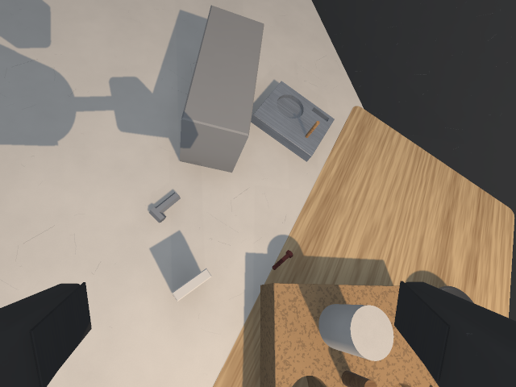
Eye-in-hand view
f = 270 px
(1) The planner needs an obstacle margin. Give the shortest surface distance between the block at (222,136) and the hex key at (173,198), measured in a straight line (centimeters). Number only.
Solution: 4.1
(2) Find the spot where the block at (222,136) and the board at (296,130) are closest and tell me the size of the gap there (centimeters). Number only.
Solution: 1.4
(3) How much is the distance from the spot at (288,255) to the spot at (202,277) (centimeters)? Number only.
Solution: 11.6
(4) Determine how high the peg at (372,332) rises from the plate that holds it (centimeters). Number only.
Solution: 5.1
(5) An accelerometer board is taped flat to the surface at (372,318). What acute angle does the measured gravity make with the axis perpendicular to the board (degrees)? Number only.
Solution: 0
